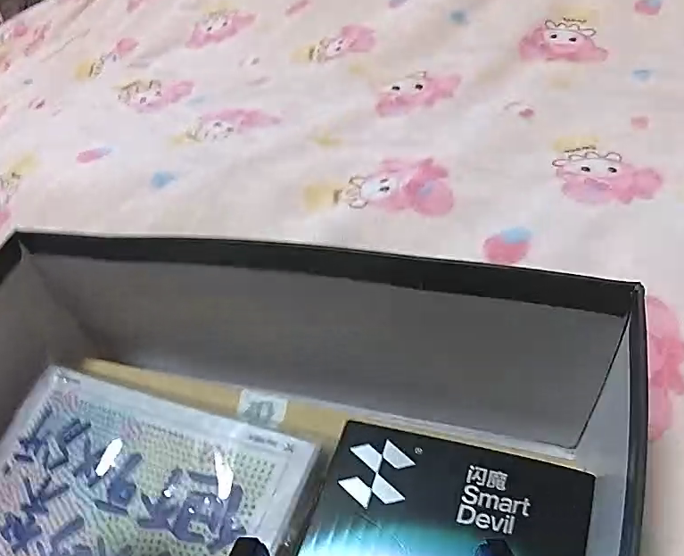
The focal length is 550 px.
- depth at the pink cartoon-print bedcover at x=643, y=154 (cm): 37.0
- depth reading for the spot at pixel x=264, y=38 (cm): 62.6
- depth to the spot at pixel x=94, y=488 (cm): 21.4
